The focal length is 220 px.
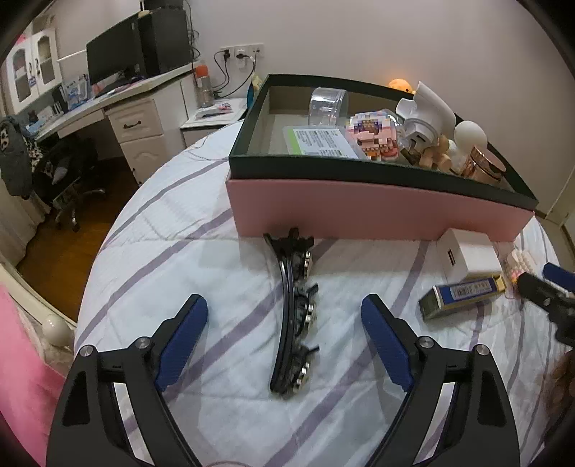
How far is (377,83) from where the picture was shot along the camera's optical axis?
37.07 inches

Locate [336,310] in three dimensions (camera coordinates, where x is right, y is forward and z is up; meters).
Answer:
(0.029, 0.110, -0.039)

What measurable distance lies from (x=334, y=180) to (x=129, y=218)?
0.16 m

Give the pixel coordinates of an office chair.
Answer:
[68, 172]

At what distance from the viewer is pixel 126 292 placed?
109 millimetres

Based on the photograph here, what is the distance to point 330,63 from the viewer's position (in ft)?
2.96

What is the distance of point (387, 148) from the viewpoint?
0.16 meters

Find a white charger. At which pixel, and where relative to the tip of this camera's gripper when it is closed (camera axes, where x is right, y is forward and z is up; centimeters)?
[467, 259], offset (12.1, -2.4, 2.0)

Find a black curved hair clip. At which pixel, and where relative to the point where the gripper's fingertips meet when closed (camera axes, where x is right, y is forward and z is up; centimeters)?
(293, 312), offset (0.6, -2.9, -0.2)

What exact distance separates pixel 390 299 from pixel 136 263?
160 millimetres

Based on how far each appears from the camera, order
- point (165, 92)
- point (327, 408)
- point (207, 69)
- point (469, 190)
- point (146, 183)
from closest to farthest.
point (327, 408)
point (469, 190)
point (146, 183)
point (165, 92)
point (207, 69)

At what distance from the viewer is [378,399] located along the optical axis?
7.8 cm

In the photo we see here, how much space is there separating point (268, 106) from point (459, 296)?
277mm

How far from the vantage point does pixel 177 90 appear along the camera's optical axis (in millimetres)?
800

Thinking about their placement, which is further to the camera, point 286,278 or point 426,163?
point 426,163

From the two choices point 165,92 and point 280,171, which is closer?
point 280,171

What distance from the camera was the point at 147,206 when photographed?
0.517 feet

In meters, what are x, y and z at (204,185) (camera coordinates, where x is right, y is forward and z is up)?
(-0.065, 0.173, 0.042)

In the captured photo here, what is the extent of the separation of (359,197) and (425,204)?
0.05 metres

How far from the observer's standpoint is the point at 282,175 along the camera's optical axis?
0.11m
